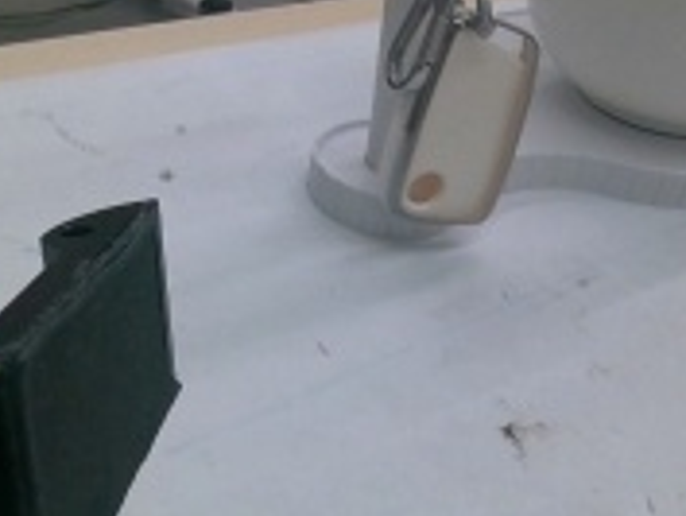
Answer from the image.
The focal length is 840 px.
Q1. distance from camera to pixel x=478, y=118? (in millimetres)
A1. 258 millimetres.

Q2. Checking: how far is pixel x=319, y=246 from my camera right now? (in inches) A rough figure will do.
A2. 11 inches.

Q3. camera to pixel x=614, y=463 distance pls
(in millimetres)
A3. 218 millimetres.

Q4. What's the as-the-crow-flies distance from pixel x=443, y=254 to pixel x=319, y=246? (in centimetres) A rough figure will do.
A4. 4 centimetres.

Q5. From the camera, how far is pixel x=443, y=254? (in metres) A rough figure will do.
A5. 0.28 metres.

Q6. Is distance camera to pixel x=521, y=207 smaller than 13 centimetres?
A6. No.

